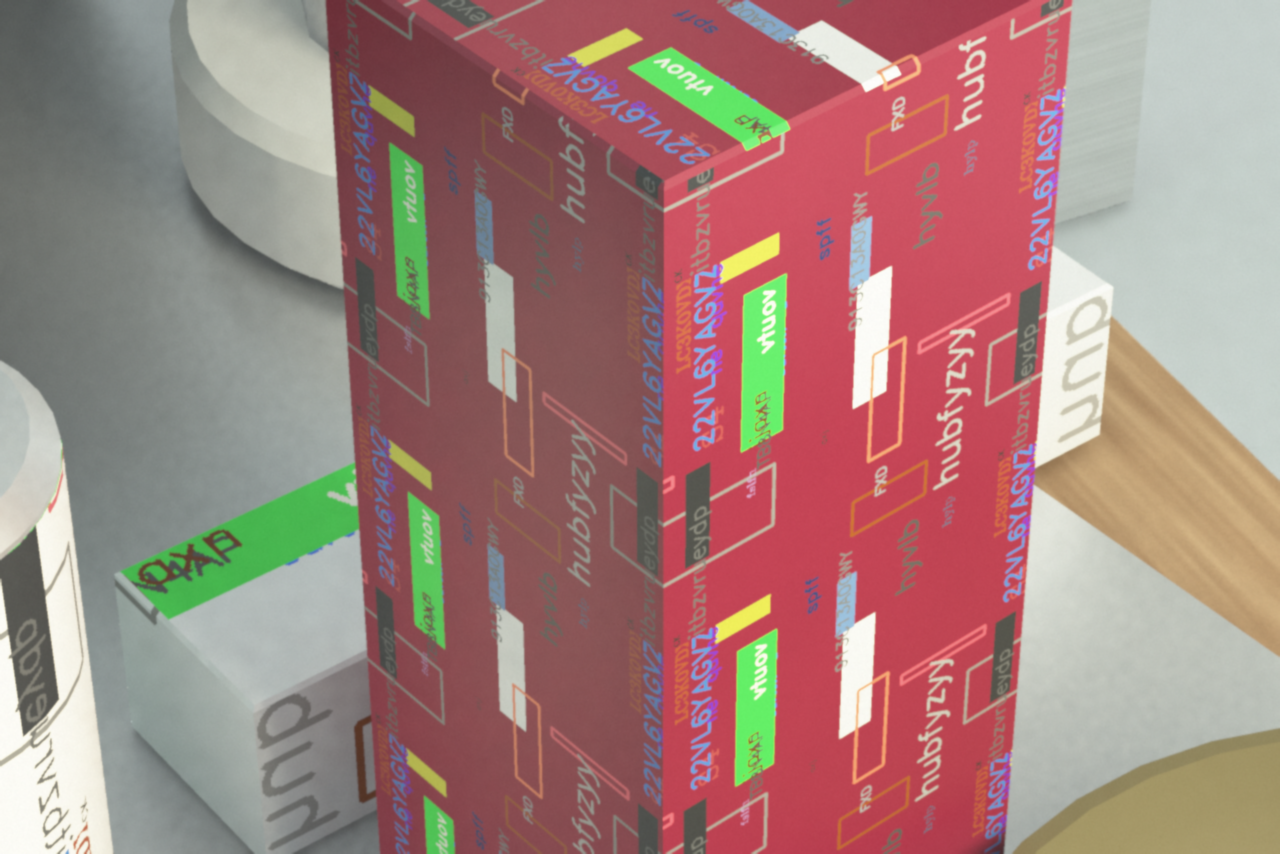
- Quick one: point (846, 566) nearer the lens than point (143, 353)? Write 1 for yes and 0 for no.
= 1
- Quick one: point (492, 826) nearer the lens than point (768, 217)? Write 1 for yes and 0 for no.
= 0
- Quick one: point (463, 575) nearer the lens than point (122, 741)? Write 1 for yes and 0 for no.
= 1
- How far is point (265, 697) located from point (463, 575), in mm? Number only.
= 88
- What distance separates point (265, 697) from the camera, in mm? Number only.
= 628
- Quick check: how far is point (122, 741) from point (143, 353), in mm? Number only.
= 112
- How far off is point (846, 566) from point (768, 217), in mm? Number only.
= 69
